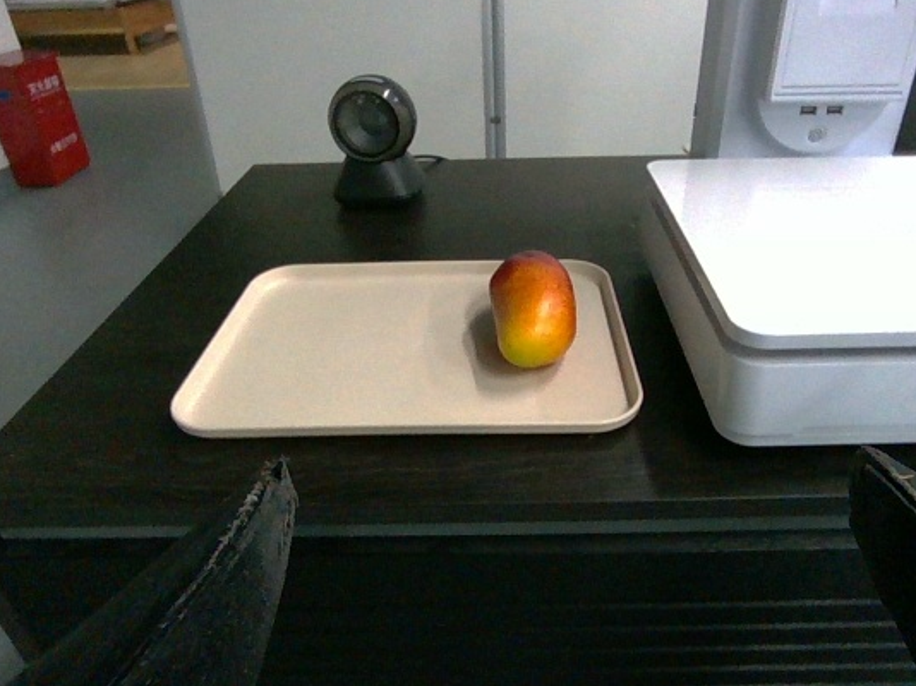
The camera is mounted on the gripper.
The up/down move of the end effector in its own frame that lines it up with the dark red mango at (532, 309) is 6 inches down.
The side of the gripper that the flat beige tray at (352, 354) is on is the left.
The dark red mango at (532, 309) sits 14 inches from the gripper's fingertips.
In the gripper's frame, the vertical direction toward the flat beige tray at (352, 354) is down.
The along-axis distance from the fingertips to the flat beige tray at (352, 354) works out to 14 inches.
